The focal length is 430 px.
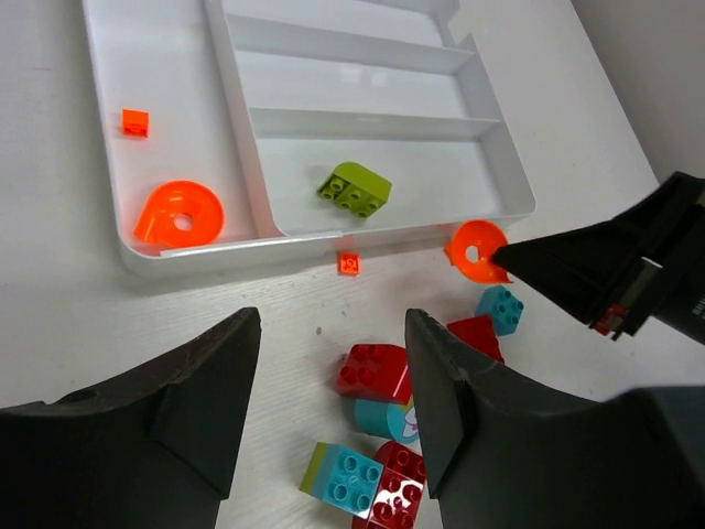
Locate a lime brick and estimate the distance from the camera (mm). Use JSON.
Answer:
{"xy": [355, 189], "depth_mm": 320}

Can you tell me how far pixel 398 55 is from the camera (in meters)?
0.406

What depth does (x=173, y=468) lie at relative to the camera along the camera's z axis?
77 mm

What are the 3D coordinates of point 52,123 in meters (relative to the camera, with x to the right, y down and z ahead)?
(-0.191, -0.093, 0.269)

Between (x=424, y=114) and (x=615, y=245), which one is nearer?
(x=615, y=245)

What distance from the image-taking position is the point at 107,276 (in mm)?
258

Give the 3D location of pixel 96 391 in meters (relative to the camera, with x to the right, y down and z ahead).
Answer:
(-0.047, 0.022, 0.077)

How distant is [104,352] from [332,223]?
0.581 ft

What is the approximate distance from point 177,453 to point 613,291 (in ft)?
0.820

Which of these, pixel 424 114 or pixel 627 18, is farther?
pixel 627 18

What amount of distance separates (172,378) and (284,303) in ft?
0.720

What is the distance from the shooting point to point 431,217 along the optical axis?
0.387 m

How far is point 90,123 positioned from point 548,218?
427 millimetres

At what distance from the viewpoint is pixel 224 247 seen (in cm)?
25.1

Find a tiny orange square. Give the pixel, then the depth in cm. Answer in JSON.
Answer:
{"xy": [133, 121], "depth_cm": 27.7}

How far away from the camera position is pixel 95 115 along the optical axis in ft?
0.927

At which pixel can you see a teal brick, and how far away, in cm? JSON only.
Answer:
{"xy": [498, 308], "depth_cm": 36.6}

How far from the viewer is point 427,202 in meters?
0.390

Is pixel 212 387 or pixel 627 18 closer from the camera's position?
pixel 212 387

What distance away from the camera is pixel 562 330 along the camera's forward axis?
0.424 m

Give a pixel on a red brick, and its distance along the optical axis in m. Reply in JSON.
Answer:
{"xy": [375, 369], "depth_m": 0.270}
